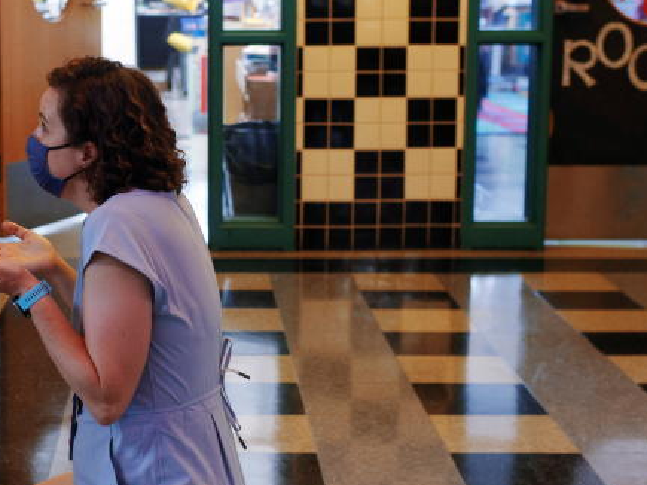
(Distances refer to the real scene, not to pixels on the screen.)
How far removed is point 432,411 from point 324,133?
2322 millimetres

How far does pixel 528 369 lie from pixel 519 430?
0.57 metres

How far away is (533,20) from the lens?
5.92m

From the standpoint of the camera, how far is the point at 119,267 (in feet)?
7.35

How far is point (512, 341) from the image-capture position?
4507mm

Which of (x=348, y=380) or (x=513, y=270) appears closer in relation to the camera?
(x=348, y=380)

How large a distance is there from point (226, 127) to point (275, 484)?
3104mm

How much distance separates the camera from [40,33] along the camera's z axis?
613cm

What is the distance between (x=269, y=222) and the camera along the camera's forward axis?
19.5 feet

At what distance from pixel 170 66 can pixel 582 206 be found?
6.96m

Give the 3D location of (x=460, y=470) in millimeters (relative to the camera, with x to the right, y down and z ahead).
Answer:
(328, 552, 3355)

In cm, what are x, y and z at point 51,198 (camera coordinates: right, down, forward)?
(-130, -21, 640)

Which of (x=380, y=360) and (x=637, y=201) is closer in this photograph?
(x=380, y=360)

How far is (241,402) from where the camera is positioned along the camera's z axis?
3842 mm

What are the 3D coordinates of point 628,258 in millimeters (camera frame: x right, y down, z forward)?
(1268, 64, 5848)

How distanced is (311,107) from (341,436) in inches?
100

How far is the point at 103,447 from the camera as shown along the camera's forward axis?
92.0 inches

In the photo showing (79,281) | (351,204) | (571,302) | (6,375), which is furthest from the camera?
(351,204)

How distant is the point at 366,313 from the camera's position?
4.84 metres

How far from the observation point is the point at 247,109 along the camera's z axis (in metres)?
6.71

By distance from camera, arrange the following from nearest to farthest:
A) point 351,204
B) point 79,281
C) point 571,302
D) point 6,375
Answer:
point 79,281 < point 6,375 < point 571,302 < point 351,204

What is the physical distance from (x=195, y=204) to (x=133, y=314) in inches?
191

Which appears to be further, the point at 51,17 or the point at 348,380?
the point at 51,17
